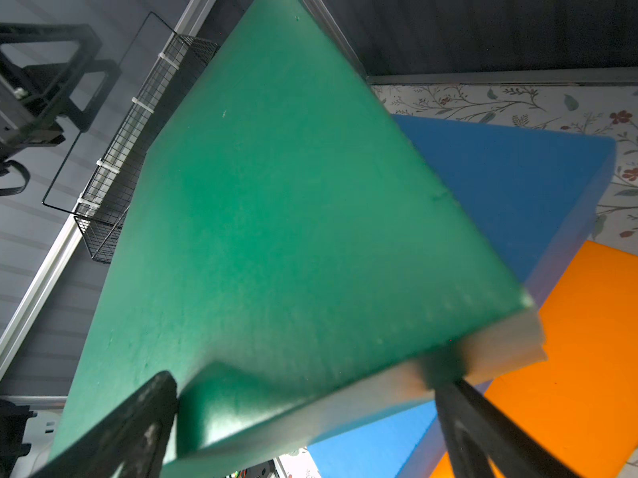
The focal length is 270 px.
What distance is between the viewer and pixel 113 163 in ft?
1.58

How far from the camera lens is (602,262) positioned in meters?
0.22

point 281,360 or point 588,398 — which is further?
point 588,398

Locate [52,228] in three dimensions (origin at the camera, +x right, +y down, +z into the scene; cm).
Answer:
(-49.3, -1.7, 47.7)

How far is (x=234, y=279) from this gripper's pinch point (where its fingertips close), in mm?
46

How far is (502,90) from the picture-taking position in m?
0.45

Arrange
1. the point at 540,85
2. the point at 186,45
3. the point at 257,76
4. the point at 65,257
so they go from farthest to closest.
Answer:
the point at 65,257, the point at 186,45, the point at 540,85, the point at 257,76

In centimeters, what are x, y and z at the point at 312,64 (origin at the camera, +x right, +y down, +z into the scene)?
(-0.3, -6.9, 11.3)

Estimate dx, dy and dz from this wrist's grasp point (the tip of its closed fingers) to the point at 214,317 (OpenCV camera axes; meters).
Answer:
(-0.037, -0.022, 0.004)

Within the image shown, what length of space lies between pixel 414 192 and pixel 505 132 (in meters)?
0.16

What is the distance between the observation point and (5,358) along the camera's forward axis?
501 mm

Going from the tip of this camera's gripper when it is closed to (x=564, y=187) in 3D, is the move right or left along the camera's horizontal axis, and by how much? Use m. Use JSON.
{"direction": "right", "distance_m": 0.140}

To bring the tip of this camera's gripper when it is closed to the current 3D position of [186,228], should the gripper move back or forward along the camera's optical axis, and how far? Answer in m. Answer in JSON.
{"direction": "forward", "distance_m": 0.051}

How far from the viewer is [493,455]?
7.6cm

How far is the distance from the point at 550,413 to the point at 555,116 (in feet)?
1.22

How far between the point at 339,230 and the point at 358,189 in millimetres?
12

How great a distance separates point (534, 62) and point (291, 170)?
1.838ft

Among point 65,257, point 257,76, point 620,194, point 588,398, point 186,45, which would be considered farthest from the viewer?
point 65,257

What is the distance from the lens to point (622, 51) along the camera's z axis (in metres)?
0.37

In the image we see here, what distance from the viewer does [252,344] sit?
3.41 inches

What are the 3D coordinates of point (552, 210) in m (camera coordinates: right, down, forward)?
(0.130, -0.015, 0.154)

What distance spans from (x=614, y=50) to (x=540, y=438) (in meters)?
0.47

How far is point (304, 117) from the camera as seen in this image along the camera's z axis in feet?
0.34

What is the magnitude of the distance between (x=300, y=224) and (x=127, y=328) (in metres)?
0.13

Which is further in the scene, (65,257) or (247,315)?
(65,257)

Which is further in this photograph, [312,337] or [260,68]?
[260,68]

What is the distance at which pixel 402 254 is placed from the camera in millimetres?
68
